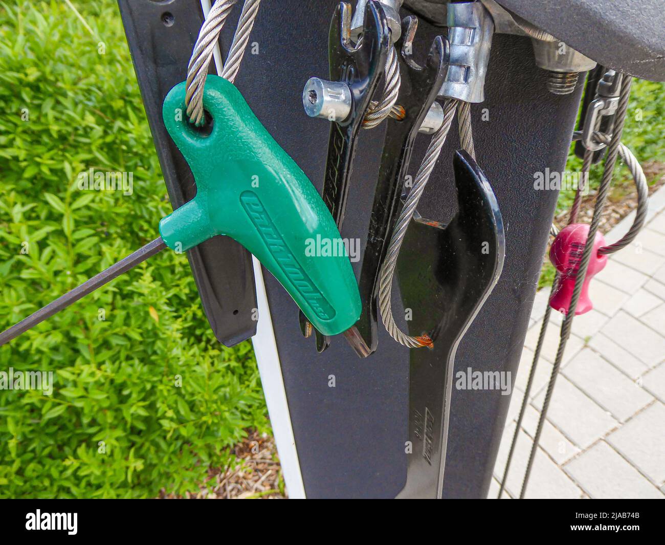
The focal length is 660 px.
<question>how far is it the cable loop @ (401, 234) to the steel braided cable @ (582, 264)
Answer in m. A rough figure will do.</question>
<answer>approximately 0.11 m</answer>
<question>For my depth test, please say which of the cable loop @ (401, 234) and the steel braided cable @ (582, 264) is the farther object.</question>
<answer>the steel braided cable</answer>
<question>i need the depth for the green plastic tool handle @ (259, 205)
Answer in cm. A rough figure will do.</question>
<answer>approximately 24 cm</answer>
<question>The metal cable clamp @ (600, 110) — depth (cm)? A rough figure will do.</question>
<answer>approximately 27 cm</answer>
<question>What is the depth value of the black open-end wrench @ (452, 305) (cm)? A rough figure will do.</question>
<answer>approximately 26 cm</answer>
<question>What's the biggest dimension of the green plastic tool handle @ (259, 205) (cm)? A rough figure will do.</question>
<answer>approximately 11 cm</answer>
